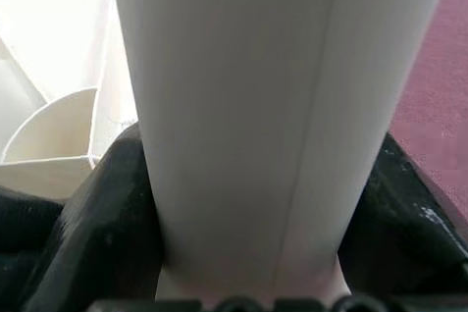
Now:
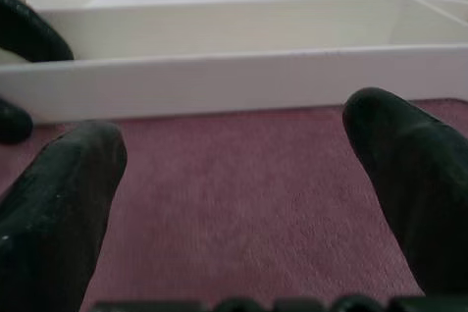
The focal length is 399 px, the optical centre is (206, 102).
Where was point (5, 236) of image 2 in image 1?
on the gripper
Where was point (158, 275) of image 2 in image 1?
out of view
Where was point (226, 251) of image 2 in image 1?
out of view
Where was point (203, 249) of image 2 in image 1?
out of view
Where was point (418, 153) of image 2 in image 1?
on the gripper
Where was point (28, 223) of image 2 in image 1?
on the gripper
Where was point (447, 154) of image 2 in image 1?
on the gripper
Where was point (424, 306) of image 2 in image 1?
on the gripper
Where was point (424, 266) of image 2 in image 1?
on the gripper
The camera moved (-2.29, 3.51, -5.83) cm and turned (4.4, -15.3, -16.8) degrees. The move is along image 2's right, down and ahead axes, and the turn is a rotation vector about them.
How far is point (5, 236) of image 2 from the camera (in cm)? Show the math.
In image 1: it moves with the camera, so can't triangulate
Estimated depth ≈ 5.7 cm
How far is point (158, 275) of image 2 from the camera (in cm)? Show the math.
In image 1: out of view, so can't triangulate
Estimated depth ≈ 12.0 cm
